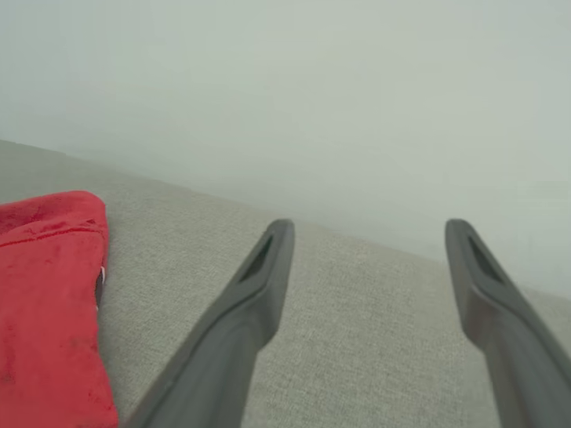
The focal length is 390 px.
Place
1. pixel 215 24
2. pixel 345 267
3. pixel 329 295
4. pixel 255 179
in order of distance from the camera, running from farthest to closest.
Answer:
pixel 255 179
pixel 215 24
pixel 345 267
pixel 329 295

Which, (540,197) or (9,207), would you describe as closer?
(9,207)

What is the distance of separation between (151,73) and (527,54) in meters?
0.614

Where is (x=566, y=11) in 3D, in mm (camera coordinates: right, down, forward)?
(342, -252, 404)

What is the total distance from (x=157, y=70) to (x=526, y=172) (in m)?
0.637

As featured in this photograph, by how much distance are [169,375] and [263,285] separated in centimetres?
2.6

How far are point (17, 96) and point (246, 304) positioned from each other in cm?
103.5

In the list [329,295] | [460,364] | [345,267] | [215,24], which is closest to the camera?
[460,364]

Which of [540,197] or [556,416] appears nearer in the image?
[556,416]

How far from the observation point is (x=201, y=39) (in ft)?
2.146

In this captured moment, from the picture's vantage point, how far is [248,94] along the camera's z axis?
0.657 m

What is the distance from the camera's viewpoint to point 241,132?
0.693 metres

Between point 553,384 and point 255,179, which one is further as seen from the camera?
point 255,179

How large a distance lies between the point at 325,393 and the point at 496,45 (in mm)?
467

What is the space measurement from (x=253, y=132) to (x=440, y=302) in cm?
44.5

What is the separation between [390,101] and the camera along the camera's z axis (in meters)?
0.551

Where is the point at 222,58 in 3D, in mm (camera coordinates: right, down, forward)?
(-100, -253, 651)

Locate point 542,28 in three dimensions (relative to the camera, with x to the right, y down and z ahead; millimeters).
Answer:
(321, -237, 423)

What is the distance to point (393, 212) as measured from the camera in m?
0.620

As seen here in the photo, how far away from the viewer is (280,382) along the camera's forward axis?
0.898 ft

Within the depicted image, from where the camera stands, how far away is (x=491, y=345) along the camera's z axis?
2.83 inches

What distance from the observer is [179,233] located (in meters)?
0.440

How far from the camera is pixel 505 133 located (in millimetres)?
492
